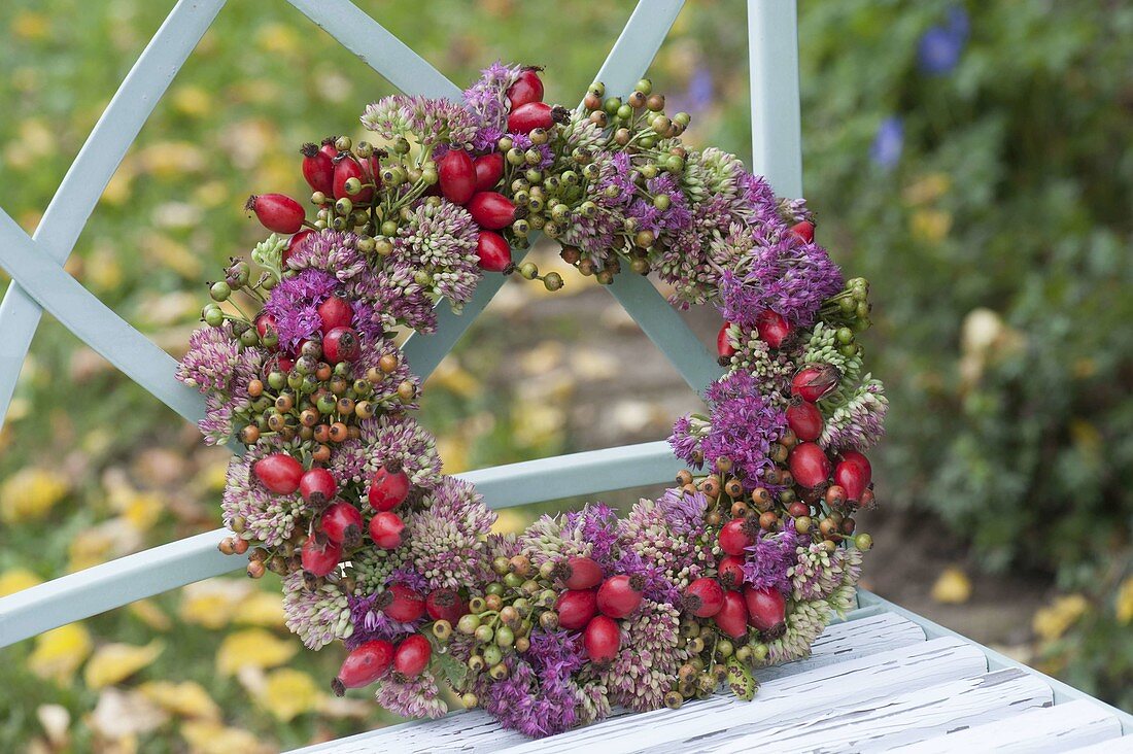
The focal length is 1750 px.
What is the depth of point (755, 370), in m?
0.706
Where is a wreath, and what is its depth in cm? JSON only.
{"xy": [427, 521], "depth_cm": 66.4}
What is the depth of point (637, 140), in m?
0.701
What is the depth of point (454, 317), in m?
0.730
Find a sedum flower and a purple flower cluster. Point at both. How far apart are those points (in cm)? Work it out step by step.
Sedum flower: at (646, 657), depth ≈ 67.3 cm
Purple flower cluster: at (774, 559), depth ≈ 68.5 cm
Offset in the image plane ≈ 6.3 cm
Depth offset = 68.5 - 67.3 = 1.2 cm
Straight-line distance = √(offset in the image plane² + depth offset²) = √(6.3² + 1.2²) = 6.4 cm
